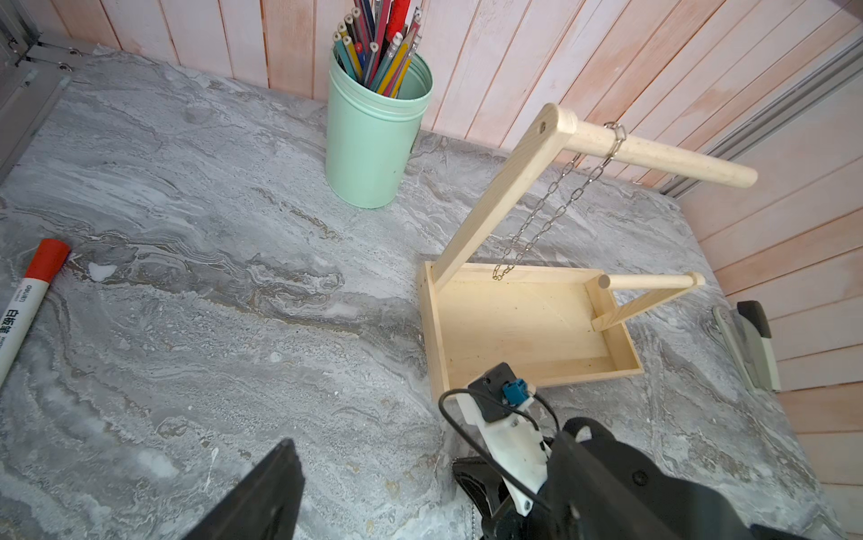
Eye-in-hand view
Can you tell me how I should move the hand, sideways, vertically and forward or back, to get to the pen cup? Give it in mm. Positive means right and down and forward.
-52, -80, 279
